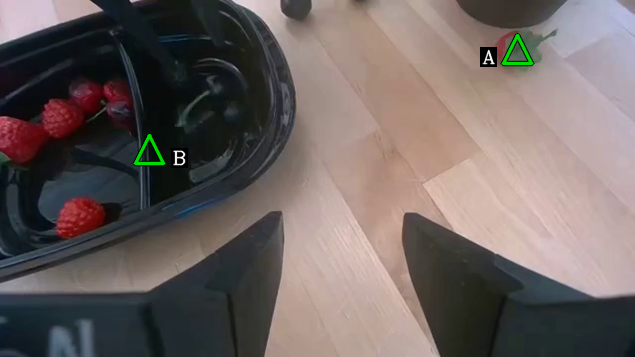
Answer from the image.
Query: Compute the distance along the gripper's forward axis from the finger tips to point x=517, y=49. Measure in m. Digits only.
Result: 0.144
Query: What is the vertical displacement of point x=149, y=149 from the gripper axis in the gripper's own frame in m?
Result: up by 0.005
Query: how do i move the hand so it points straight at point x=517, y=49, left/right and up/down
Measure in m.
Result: right by 0.127, up by 0.062
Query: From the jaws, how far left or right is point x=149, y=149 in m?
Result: left by 0.111
